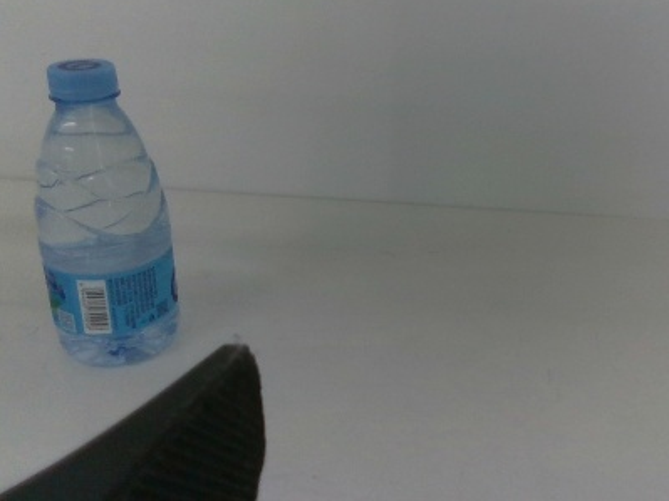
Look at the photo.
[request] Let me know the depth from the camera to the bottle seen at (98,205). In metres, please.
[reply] approximately 0.39 metres
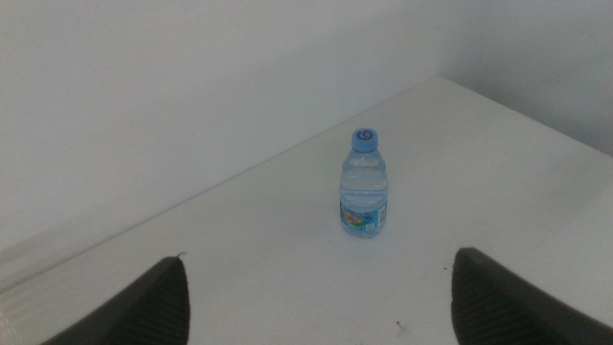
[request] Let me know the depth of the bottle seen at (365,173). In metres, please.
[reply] approximately 0.52 metres
